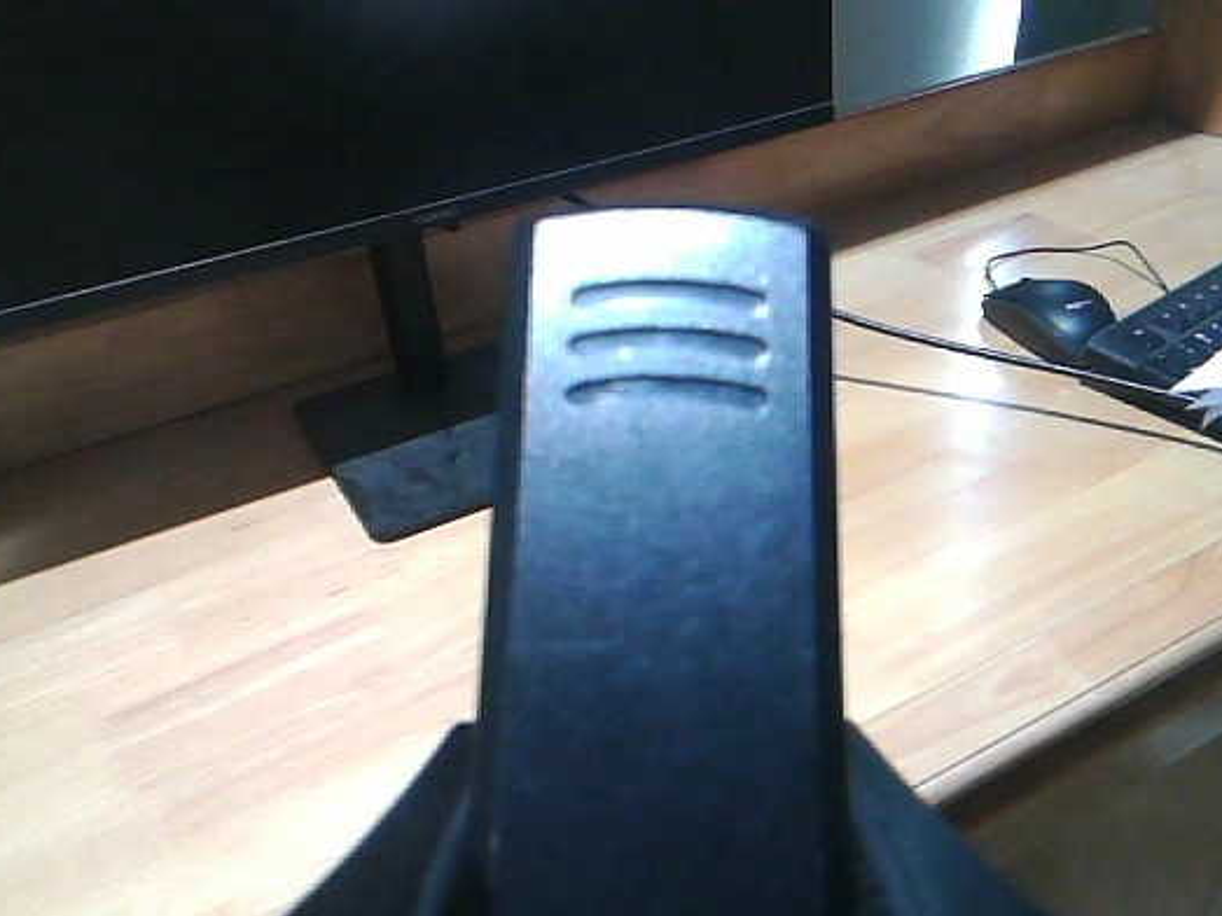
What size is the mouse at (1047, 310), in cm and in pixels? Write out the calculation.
Real size ≈ 5.6 cm
Edges: (1024, 347), (1067, 280)
Apparent size = √((1067 − 1024)² + (347 − 280)²) = 80 px
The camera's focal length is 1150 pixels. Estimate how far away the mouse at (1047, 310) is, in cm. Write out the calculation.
Distance = focal length × real size ÷ apparent size = 1150 × 5.6 ÷ 80 = 80.5 cm
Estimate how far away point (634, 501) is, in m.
0.11
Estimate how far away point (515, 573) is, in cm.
10.3
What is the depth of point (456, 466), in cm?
70.0
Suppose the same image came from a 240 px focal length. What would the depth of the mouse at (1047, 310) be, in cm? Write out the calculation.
Distance = focal length × real size ÷ apparent size = 240 × 5.6 ÷ 80 = 16.8 cm
